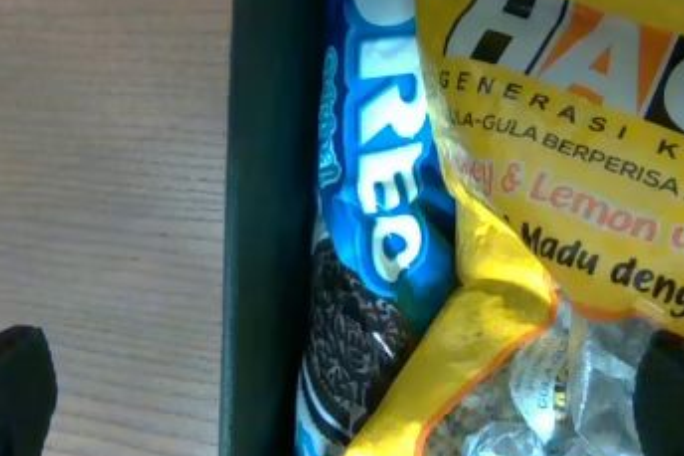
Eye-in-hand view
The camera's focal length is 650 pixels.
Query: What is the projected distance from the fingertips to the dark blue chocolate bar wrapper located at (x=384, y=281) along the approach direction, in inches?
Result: 1.5 in.
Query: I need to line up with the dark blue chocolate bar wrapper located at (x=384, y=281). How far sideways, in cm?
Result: Right 1.0 cm.
